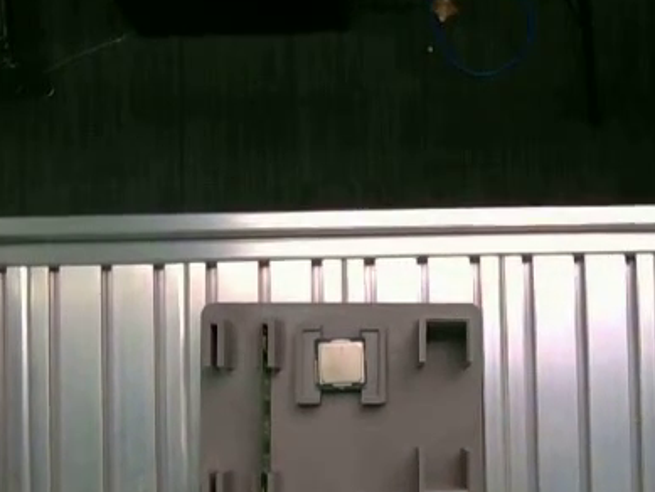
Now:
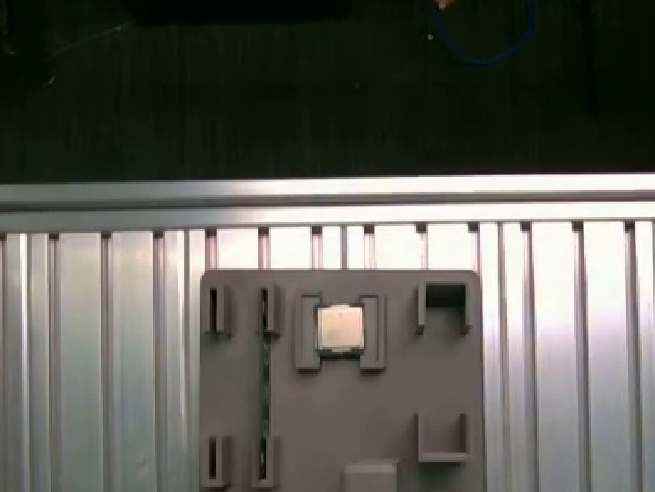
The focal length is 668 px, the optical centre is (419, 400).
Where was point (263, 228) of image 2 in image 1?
[263, 261]
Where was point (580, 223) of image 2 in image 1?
[581, 255]
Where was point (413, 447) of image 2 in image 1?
[414, 482]
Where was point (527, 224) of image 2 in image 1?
[528, 257]
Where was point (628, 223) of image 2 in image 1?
[630, 255]
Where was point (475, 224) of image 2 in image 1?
[476, 257]
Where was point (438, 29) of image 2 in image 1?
[438, 41]
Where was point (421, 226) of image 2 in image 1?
[422, 259]
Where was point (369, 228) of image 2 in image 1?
[370, 260]
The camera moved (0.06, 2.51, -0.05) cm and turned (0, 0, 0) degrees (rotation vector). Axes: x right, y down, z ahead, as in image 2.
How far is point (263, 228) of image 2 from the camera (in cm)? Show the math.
Same point in image 1: (263, 261)
Lens distortion: small
Without the rotation = (263, 261) rotated by (0, 0, 0) degrees = (263, 261)
Disparity in y = 261 - 228 = 33 px
Pixels from centre = 261 - 400 = -139 px
Depth = (focal length * move down - pixels from centre * move ahead) / disparity = (668 * 2.51 - (-139) * (-0.05)) / 33 = (1676.68 - 6.95) / 33 = 1669.73 / 33 = 50.6 cm
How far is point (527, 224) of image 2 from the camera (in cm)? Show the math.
Same point in image 1: (528, 257)
Lens distortion: small
Without the rotation = (528, 257) rotated by (0, 0, 0) degrees = (528, 257)
Disparity in y = 257 - 224 = 33 px
Pixels from centre = 257 - 400 = -143 px
Depth = (focal length * move down - pixels from centre * move ahead) / disparity = (668 * 2.51 - (-143) * (-0.05)) / 33 = (1676.68 - 7.15) / 33 = 1669.53 / 33 = 50.6 cm
